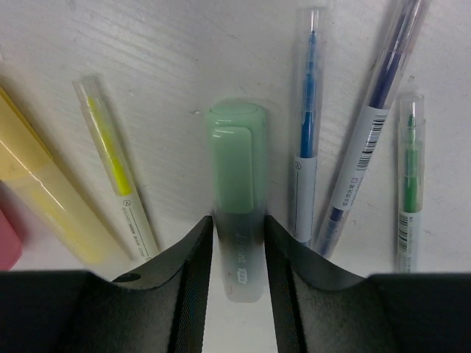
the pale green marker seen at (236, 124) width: 0.022 m
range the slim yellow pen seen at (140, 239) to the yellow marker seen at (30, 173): 0.061 m
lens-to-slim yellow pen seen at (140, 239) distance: 0.158 m
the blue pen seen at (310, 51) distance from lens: 0.102 m
